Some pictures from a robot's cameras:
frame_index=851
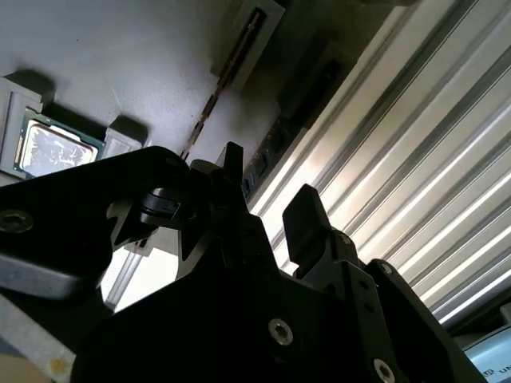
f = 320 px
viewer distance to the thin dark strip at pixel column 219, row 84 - 149 millimeters
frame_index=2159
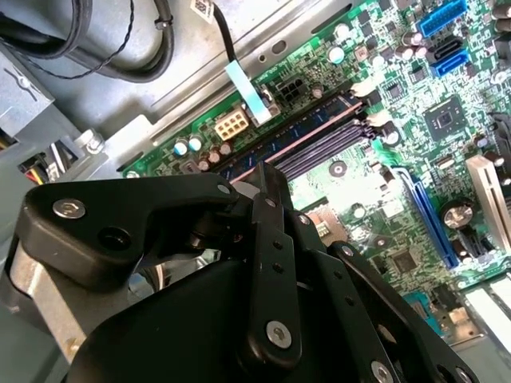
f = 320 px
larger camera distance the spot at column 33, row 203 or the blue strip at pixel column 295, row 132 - The blue strip at pixel column 295, row 132
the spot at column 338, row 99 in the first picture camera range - 165 millimeters
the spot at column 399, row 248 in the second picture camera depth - 249 millimeters
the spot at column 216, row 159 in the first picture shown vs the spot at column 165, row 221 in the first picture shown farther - The spot at column 216, row 159 in the first picture shown
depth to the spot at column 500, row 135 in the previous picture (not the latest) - 180 millimeters
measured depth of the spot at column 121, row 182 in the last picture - 87 millimeters
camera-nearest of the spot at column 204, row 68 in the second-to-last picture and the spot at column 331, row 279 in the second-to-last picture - The spot at column 331, row 279 in the second-to-last picture
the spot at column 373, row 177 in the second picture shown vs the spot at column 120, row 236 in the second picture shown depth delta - 147 millimeters
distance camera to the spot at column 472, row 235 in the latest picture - 230 millimeters
